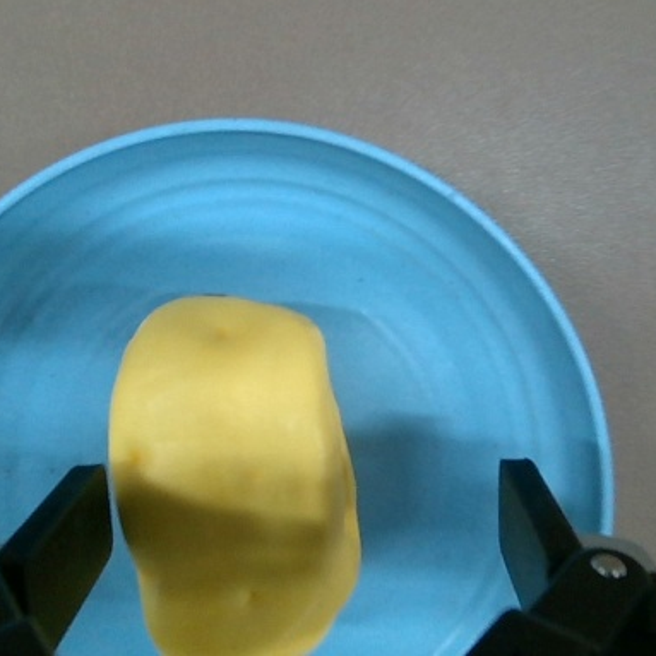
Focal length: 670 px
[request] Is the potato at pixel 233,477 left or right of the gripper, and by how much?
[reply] Left: 1.4 cm.
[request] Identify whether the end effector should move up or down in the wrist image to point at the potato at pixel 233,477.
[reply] Up.
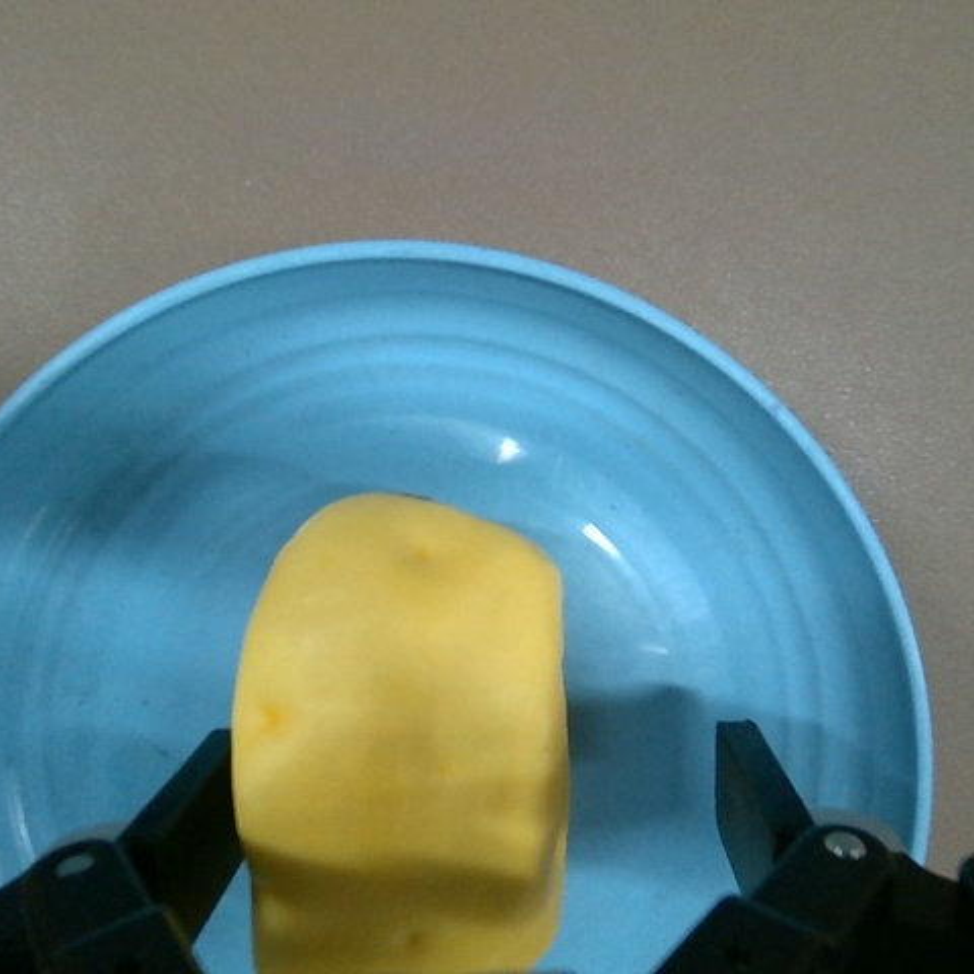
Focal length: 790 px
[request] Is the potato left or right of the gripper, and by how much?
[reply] Left: 1.0 cm.
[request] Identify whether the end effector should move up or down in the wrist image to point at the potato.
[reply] Up.
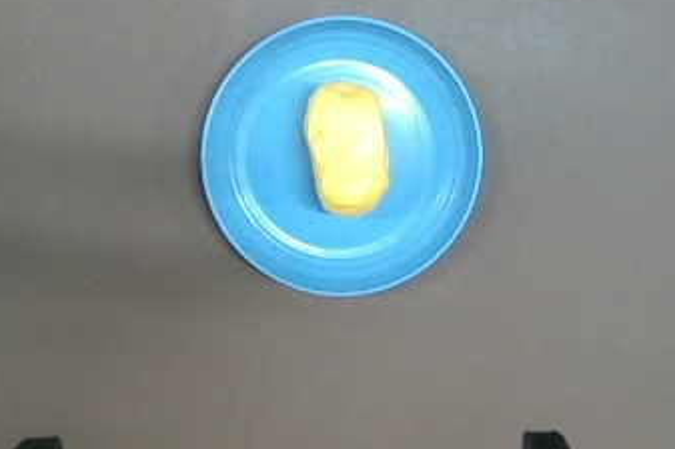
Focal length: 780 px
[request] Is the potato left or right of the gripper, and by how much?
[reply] Right: 1.5 cm.
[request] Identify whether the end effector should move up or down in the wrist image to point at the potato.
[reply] Up.
